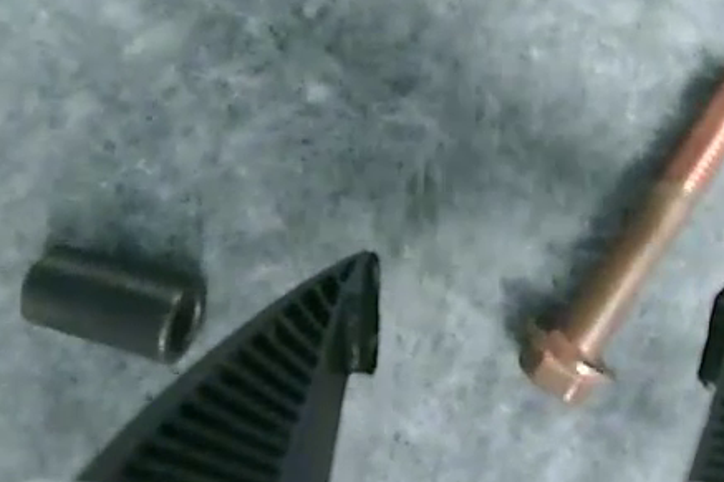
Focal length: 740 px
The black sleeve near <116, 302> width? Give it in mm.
The black sleeve near <116, 302>: about 18 mm.
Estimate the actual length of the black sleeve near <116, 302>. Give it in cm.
Roughly 3.7 cm.
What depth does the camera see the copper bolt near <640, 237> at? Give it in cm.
I'd say 14.6 cm.
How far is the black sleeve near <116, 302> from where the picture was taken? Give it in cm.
Roughly 15.3 cm.
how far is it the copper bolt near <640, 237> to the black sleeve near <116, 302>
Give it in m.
Somewhere around 0.106 m.
